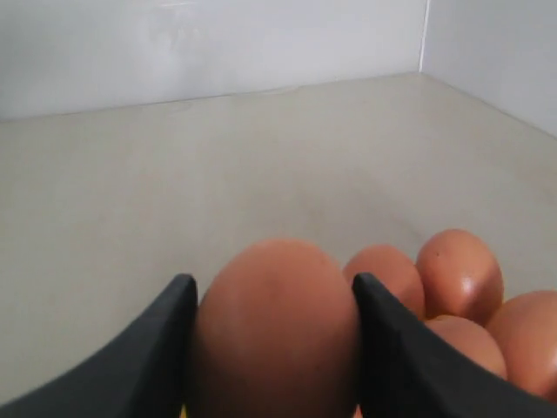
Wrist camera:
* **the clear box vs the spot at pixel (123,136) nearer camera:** Not found.
* **the held egg camera depth:** 20.8 centimetres.
* **the brown egg @ (274,331) or the spot at pixel (444,246) in front:** The brown egg @ (274,331).
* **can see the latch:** 0.
